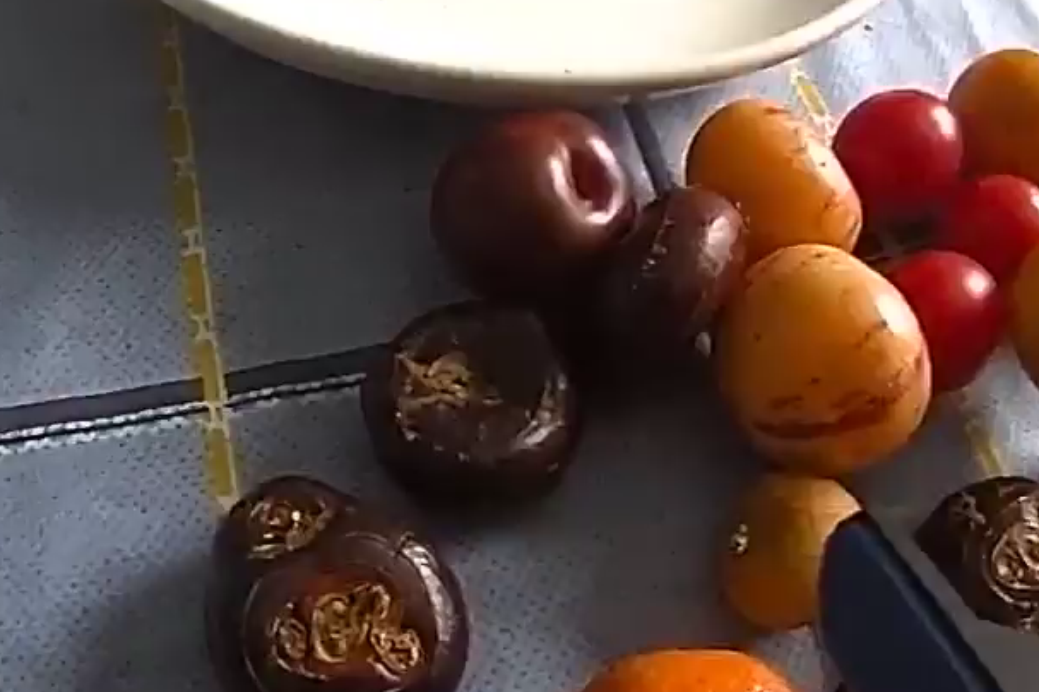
> If the small red tomato at column 957, row 300 must leave the photo by the nearest side, which way does it travel, left or right?
[A] left
[B] right
[B] right
> Which is nearer to bumping into the top border of the picture: the small red tomato at column 957, row 300 or the dark purple-brown fruit at column 471, row 410?
[A] the dark purple-brown fruit
[B] the small red tomato
[B] the small red tomato
> If I want to set a napkin beside the small red tomato at column 957, row 300 on the side facing the dark purple-brown fruit at column 471, row 410, which side of the small red tomato at column 957, row 300 is that in the image, right or left?
[A] left
[B] right
[A] left
